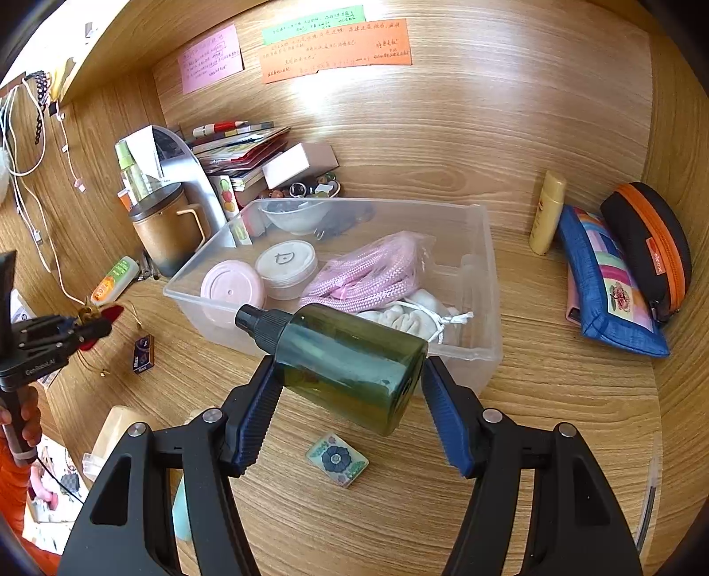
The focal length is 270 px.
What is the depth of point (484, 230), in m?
0.20
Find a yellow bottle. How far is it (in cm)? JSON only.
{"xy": [550, 207], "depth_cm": 23.5}
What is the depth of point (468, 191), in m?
0.32
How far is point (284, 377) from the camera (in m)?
0.11
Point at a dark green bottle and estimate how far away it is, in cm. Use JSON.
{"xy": [350, 364], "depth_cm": 9.4}
